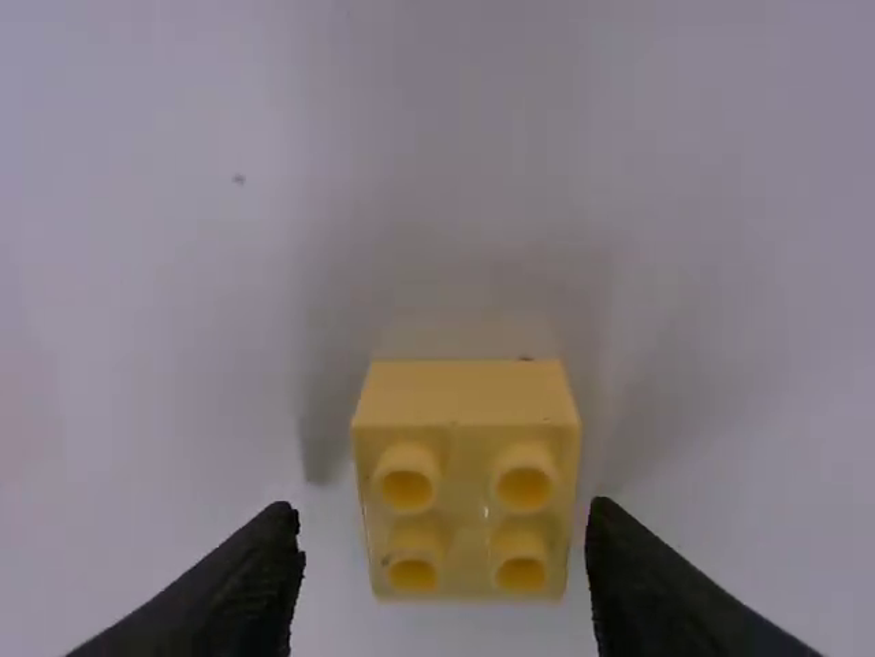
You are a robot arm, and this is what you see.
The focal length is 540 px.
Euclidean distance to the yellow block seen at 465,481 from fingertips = 1.0 inches.
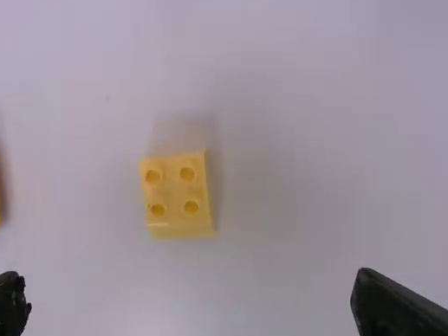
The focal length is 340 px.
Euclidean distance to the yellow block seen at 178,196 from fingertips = 2.7 inches.
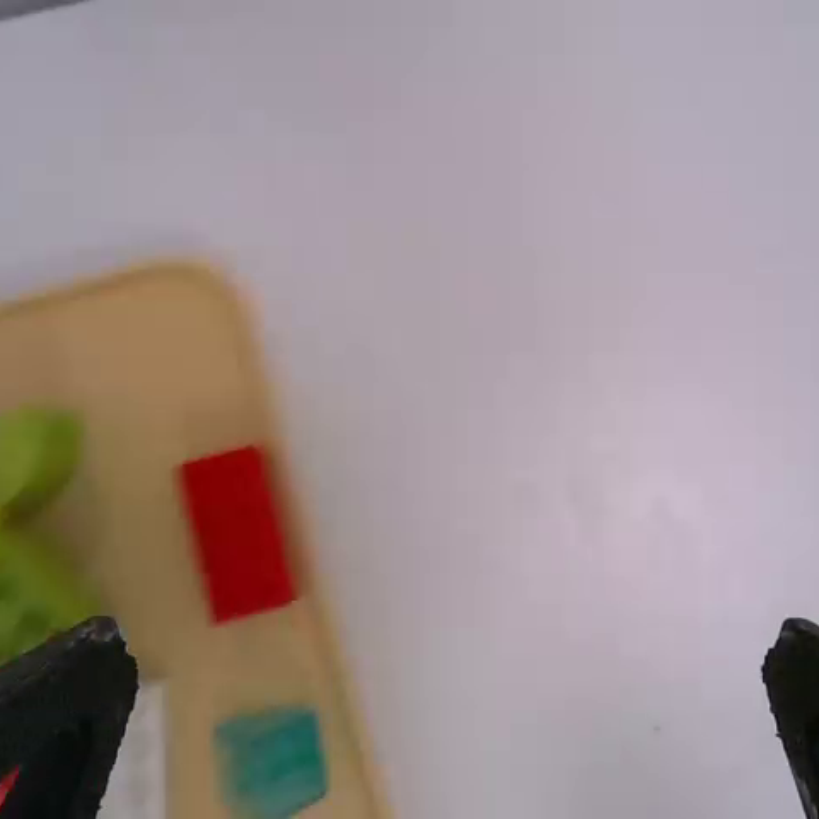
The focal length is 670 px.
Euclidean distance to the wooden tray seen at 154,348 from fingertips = 9.2 inches.
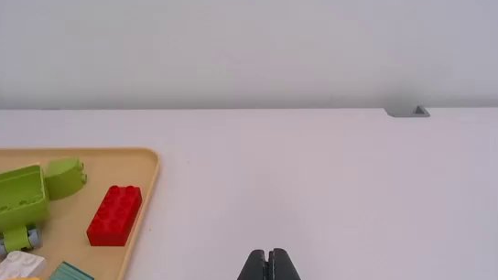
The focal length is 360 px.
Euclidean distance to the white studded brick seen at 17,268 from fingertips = 11.7 inches.
